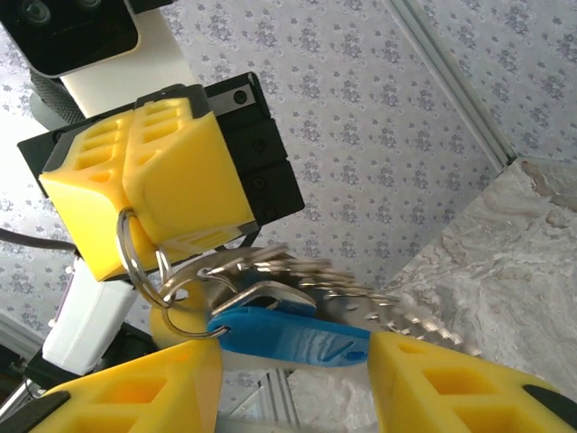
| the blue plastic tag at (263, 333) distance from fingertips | 0.9 centimeters |
